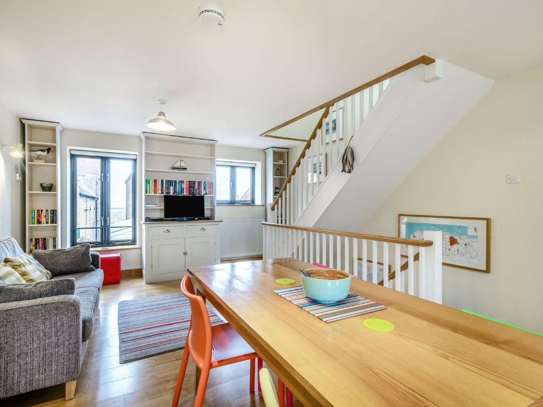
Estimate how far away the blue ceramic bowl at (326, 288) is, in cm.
119.9
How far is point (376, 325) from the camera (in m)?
1.00
